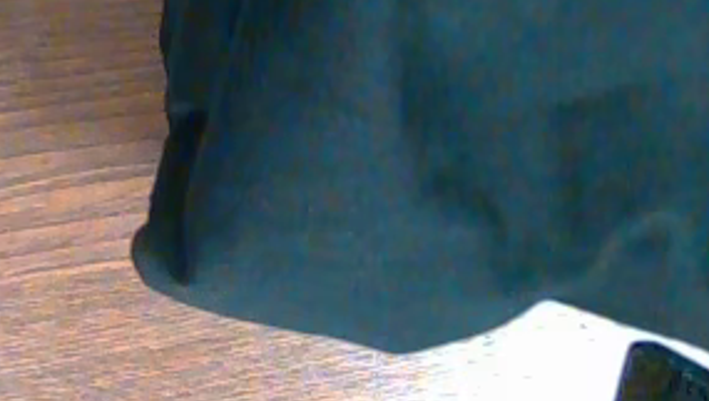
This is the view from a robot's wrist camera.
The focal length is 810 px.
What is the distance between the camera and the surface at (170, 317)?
Somewhere near 21.7 cm.
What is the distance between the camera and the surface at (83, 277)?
Somewhere near 20.8 cm.
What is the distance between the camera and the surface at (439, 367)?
Somewhere near 24.5 cm.
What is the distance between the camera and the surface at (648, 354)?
Somewhere near 9.8 cm.
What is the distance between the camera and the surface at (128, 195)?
Somewhere near 20.5 cm.
